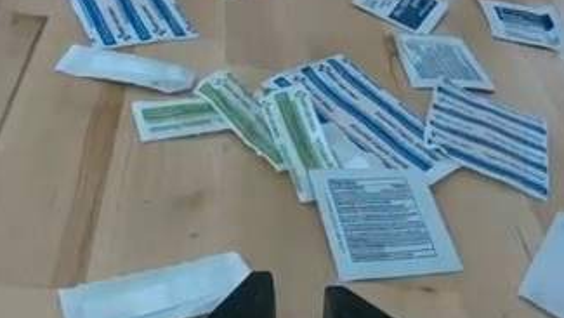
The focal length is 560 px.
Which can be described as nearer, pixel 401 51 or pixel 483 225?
pixel 483 225

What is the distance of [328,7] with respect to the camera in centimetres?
33.9

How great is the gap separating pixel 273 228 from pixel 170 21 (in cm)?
13.9

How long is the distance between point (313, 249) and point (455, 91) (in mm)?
142

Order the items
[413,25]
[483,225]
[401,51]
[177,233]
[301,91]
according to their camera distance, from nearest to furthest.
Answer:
[177,233] → [483,225] → [301,91] → [401,51] → [413,25]

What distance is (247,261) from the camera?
19.2cm

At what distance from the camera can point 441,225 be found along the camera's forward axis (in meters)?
0.224

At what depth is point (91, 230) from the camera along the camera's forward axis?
7.37 inches

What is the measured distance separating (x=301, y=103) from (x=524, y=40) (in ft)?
0.592

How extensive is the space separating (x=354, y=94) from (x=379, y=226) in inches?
3.33

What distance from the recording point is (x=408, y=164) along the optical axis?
24.9cm

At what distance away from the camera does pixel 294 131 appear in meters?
0.244

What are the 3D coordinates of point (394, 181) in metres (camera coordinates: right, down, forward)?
(0.046, 0.010, 0.234)

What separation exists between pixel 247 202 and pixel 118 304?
6.4cm

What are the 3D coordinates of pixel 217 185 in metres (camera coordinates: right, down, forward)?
(-0.025, 0.010, 0.216)

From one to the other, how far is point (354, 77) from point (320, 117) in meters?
0.042

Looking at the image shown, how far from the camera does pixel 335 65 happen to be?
29.4cm

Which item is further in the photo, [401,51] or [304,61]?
[401,51]

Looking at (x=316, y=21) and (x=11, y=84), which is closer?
(x=11, y=84)

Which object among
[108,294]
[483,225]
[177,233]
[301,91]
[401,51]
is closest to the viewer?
[108,294]

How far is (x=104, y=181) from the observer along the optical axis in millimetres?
205

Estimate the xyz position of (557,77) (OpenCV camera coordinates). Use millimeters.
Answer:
(156, -46, 335)

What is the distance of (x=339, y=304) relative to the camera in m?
0.094
